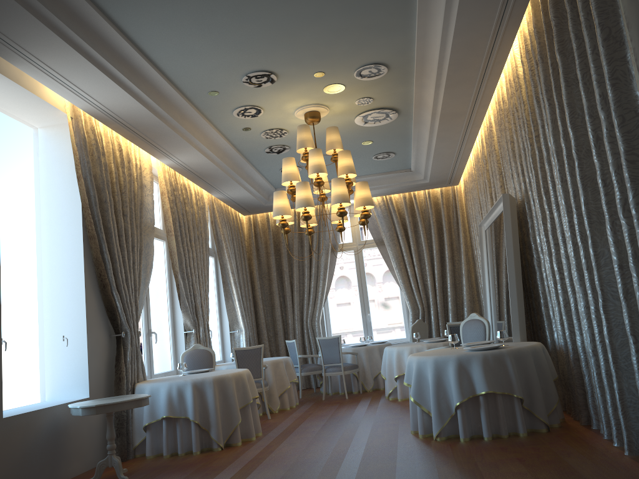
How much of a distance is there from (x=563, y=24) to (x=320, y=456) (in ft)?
15.0

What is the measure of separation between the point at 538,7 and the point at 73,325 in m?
6.07

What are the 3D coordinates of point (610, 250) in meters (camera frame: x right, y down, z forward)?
(2.21, 0.08, 4.21)

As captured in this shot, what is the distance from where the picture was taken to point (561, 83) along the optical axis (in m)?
4.79

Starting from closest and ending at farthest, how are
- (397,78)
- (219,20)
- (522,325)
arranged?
(219,20) → (522,325) → (397,78)

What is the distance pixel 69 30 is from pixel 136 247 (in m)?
3.16

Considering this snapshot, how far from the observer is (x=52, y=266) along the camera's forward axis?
6536 mm

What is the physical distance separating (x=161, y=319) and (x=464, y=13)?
6.60m

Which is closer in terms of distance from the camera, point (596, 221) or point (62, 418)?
point (596, 221)

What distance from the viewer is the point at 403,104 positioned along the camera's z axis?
8.06 meters

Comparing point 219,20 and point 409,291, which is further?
point 409,291

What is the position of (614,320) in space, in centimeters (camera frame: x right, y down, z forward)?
(236, 65, 443)

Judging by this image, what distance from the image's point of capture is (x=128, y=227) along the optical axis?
7.30 m

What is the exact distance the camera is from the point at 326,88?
7.23 metres

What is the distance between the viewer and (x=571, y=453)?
4.54 meters

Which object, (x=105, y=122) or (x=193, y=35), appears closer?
(x=193, y=35)

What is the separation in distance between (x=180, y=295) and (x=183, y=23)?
15.3ft

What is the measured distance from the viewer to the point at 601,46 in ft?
12.9

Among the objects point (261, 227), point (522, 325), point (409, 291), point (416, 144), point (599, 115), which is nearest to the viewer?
point (599, 115)

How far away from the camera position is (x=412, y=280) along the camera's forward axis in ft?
39.6

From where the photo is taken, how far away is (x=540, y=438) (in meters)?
5.20

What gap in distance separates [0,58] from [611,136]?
18.4 ft

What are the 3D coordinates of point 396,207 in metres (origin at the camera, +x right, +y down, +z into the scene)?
(1.74, -0.73, 12.51)
